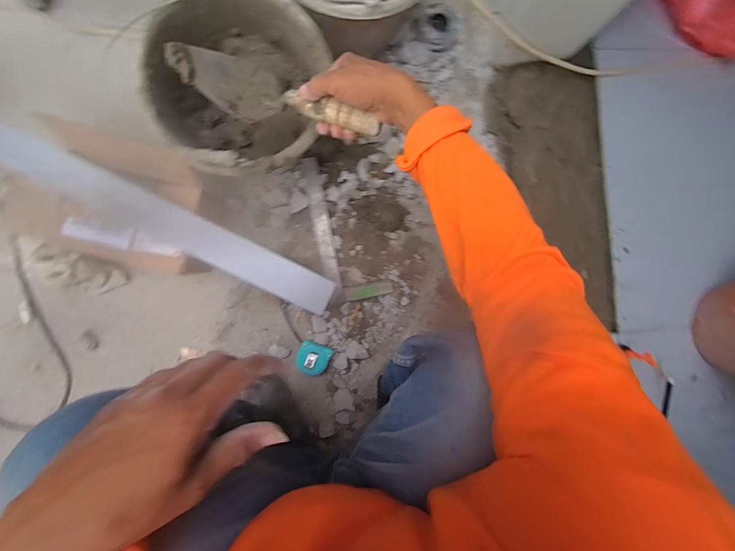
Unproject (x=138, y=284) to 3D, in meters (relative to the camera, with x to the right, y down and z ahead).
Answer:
(-0.462, 0.019, 0.648)

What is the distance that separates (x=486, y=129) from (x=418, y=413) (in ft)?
2.162

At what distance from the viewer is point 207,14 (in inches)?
20.14

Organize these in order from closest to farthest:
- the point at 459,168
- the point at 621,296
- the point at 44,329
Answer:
the point at 459,168
the point at 44,329
the point at 621,296

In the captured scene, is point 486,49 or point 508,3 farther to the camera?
point 486,49

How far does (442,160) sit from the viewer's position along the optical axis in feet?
1.085

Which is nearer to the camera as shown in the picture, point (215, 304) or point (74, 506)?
point (74, 506)

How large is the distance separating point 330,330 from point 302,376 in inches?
4.51

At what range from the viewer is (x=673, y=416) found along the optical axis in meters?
0.822

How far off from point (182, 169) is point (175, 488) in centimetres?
46.2

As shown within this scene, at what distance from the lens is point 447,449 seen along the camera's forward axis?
0.304 meters

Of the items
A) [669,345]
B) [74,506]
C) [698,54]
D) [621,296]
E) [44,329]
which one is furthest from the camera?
[621,296]

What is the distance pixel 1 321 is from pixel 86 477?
70.5 cm

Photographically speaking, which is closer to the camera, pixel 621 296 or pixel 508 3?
pixel 508 3

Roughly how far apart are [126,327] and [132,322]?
0.046 feet

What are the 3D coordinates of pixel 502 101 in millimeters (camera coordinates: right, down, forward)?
(286, -369, 679)

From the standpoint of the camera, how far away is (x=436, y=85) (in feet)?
2.297

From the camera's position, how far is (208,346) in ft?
2.190

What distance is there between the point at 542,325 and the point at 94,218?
68.7 cm

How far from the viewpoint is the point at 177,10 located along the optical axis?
19.03 inches

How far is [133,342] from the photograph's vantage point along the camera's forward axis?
65.2 cm

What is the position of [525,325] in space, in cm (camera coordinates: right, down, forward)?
(12.2, 3.9, 24.8)

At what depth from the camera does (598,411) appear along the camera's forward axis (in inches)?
7.28
